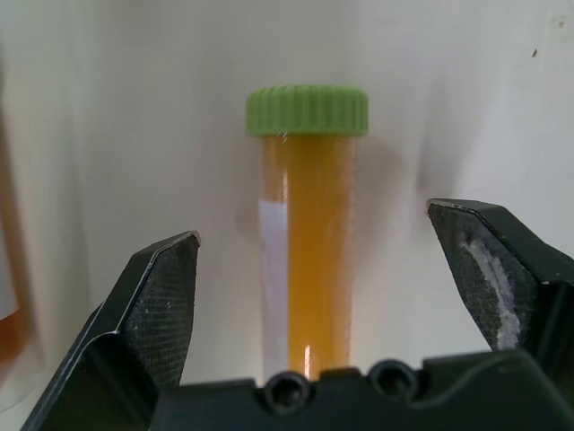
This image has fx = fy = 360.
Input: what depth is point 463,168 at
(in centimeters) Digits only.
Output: 11.5
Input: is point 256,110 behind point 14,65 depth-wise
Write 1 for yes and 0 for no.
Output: 0
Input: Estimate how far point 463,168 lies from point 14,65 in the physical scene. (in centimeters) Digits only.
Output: 15.3
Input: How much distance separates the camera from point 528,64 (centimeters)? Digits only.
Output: 11.2
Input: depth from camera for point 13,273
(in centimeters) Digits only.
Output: 12.5
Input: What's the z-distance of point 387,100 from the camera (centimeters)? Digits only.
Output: 11.3
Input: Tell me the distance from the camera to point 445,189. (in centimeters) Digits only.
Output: 11.6
